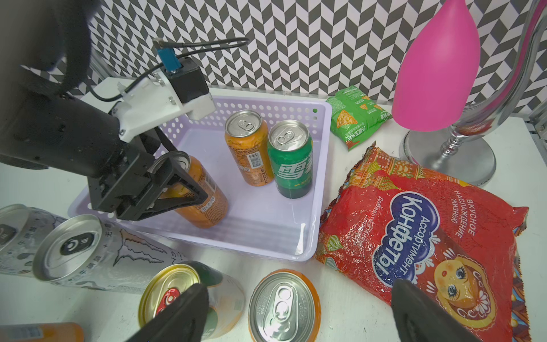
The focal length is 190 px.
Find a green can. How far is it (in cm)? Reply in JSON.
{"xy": [291, 160], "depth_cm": 25.4}
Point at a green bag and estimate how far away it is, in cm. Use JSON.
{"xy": [355, 116], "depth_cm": 39.2}
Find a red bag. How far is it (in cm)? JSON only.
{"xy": [414, 231], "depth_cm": 25.0}
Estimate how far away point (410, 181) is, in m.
0.288
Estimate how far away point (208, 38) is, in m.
0.445
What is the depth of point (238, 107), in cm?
36.8
